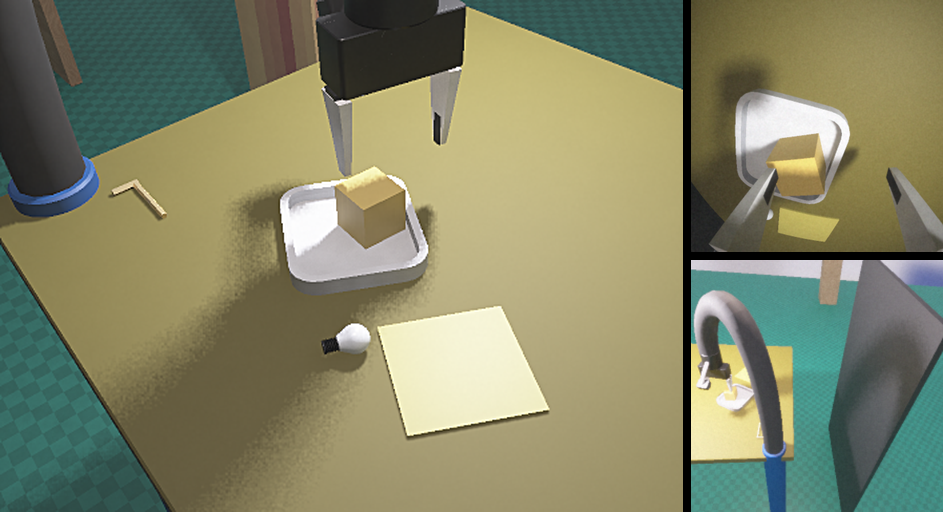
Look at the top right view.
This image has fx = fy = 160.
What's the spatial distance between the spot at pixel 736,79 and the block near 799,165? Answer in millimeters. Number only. 118
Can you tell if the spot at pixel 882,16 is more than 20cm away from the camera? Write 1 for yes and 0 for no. 0
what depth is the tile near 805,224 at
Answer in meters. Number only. 0.252
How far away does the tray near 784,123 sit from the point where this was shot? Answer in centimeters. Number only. 17.1
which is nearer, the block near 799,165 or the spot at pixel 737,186 block near 799,165
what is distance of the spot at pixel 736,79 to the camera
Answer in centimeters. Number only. 15.8
